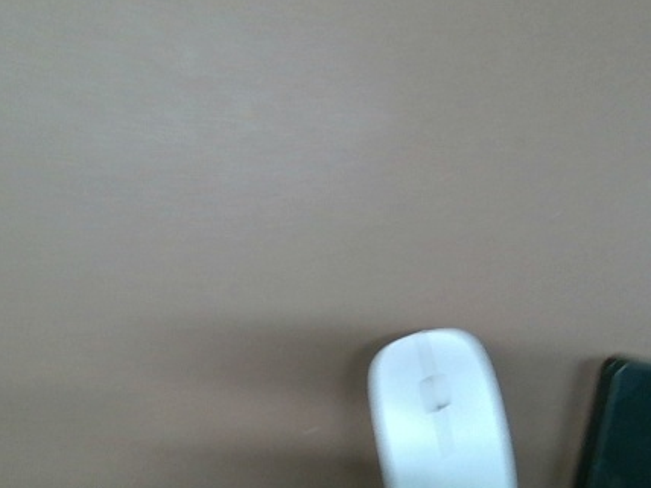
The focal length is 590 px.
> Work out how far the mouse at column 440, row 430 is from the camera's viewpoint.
27.2 cm.
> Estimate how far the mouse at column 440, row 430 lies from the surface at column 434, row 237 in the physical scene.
9.3 cm.
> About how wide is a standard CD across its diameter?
A standard CD is about 12 centimetres in diameter.
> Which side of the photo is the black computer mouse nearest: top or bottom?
The bottom, but the mouse is white.
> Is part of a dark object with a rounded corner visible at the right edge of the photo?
Yes, it is.
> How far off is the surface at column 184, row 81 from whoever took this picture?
28.5 cm.
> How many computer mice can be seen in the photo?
Just one.
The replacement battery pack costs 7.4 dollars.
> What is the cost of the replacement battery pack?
The replacement battery pack costs 7.4 dollars.
